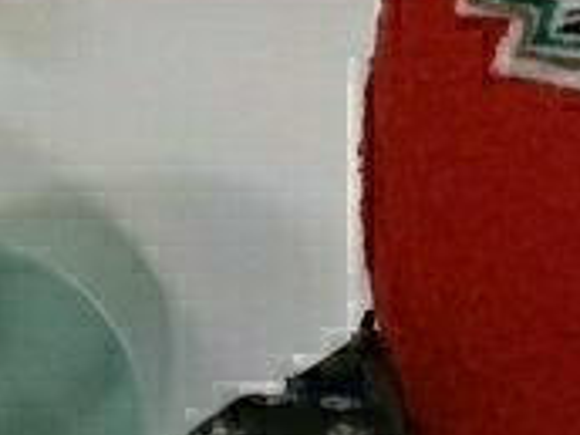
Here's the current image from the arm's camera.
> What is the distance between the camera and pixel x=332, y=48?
The camera is separated from pixel x=332, y=48 by 39.0 cm.
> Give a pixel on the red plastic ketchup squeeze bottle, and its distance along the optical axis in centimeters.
x=561, y=278, 12.8 cm
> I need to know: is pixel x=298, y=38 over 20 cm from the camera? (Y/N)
Y
